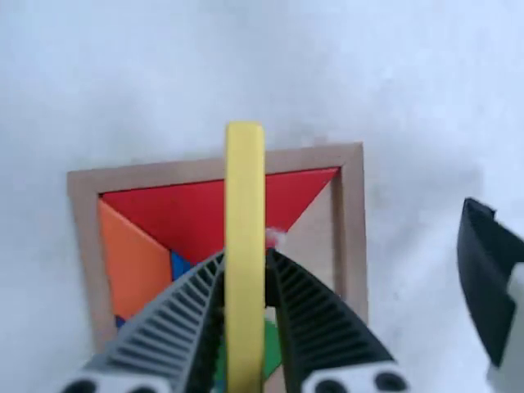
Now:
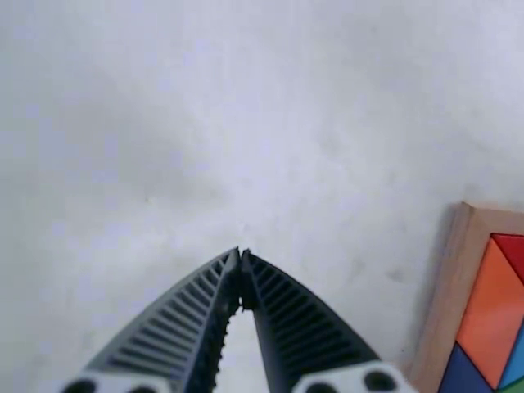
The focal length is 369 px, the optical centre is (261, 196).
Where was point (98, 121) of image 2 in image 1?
out of view
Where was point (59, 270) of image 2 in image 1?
out of view
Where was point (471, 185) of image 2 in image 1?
[72, 153]
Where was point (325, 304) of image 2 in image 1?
on the gripper
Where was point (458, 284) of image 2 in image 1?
[89, 252]
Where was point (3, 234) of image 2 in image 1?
out of view
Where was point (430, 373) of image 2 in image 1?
hidden
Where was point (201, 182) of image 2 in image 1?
out of view
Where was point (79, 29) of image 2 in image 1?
out of view
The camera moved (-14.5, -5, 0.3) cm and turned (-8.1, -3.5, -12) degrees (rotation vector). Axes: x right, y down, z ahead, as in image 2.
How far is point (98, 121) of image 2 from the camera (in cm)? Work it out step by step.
Match in image 1: out of view, so can't triangulate
Depth ≈ 14.0 cm
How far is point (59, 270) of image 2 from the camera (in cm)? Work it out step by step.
Match in image 1: out of view, so can't triangulate
Depth ≈ 16.0 cm
